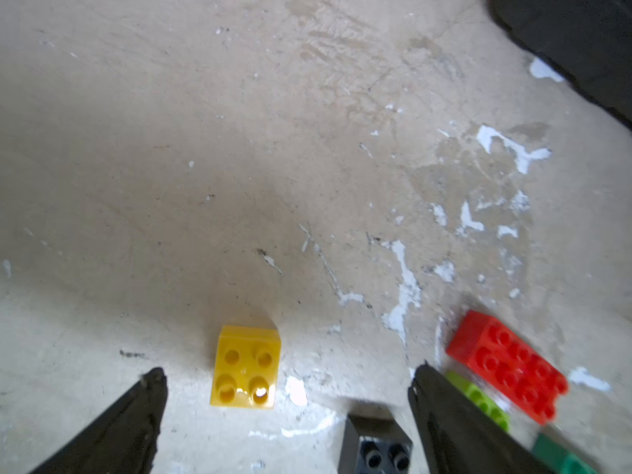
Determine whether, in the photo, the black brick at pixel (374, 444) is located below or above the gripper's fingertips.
below
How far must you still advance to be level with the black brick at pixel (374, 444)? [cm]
1.6
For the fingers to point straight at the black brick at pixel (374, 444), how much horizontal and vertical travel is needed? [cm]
right by 4.2; down by 6.9
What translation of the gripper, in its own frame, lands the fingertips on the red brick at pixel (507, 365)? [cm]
right by 12.5; down by 4.8; forward by 4.4
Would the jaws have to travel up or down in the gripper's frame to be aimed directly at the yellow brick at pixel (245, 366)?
down
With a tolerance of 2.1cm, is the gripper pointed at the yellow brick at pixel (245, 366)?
no
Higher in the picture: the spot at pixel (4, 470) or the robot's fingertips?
the robot's fingertips
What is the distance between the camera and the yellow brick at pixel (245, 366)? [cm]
13.0
